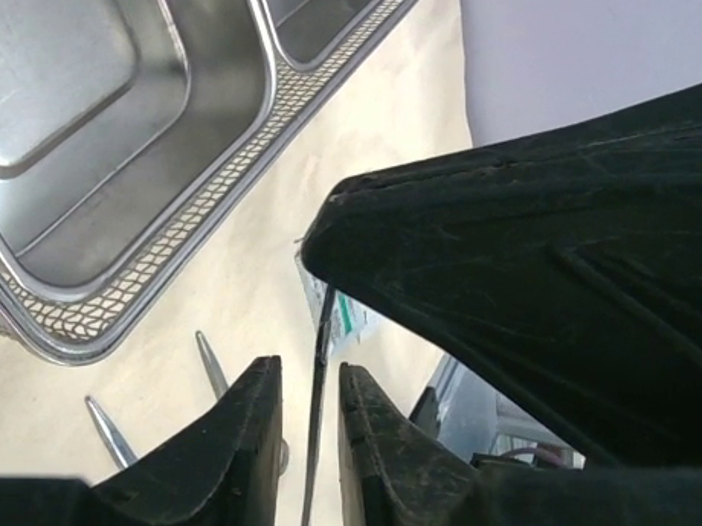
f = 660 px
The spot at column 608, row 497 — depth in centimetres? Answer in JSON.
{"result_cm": 3.3}
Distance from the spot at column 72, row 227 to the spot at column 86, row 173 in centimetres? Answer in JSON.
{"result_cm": 2.6}
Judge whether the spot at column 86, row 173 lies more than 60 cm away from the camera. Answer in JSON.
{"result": false}
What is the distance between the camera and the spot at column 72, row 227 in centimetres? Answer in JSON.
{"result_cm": 25.4}
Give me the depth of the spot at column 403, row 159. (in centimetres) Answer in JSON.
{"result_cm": 56.0}
